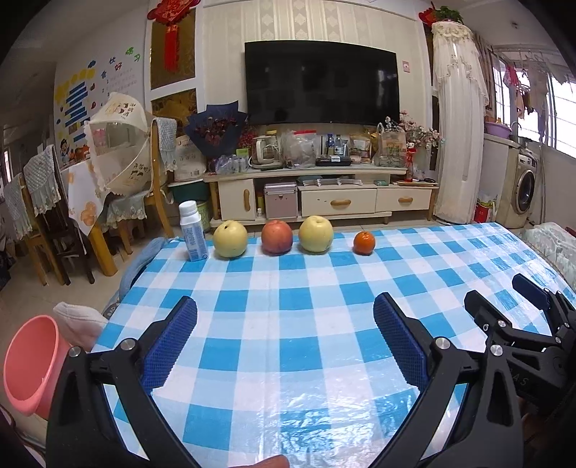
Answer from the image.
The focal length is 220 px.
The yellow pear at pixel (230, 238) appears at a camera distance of 0.468 metres.
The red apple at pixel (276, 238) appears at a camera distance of 0.475 metres.
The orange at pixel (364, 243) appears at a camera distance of 0.464 metres.
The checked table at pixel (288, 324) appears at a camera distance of 0.318 metres.
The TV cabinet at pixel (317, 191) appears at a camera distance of 1.444 metres.
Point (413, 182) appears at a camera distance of 1.468 metres.
